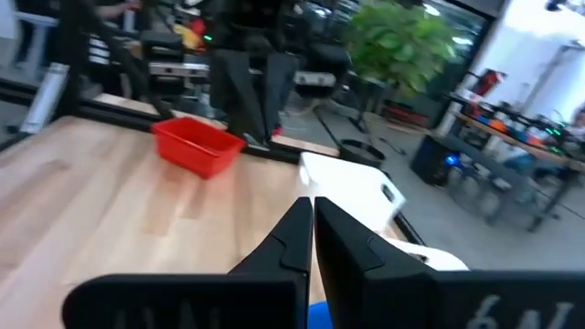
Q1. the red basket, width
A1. 6.5 inches

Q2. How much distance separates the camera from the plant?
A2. 21.2 inches

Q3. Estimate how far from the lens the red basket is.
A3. 21.9 inches

